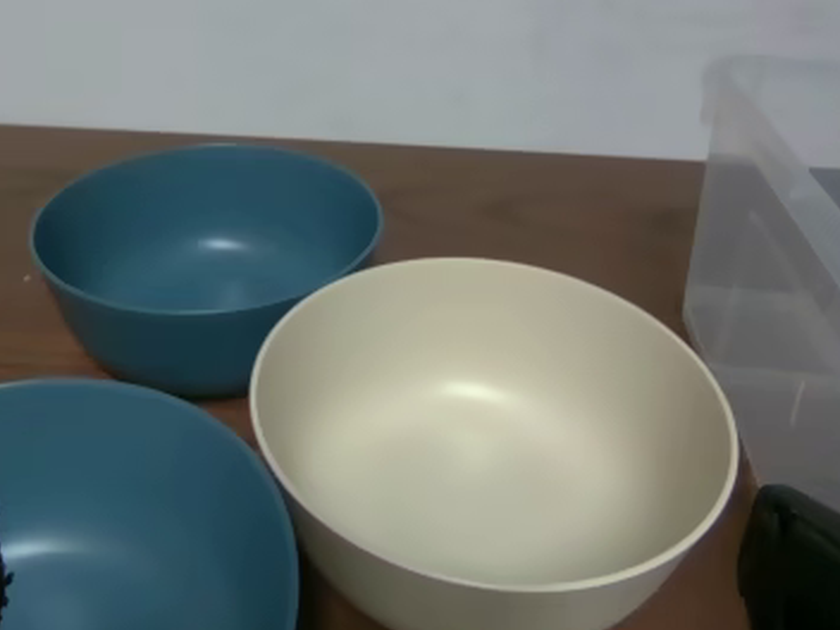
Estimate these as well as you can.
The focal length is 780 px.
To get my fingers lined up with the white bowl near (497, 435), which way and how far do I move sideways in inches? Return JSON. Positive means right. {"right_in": 2.4}
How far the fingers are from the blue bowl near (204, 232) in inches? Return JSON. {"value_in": 14.7}
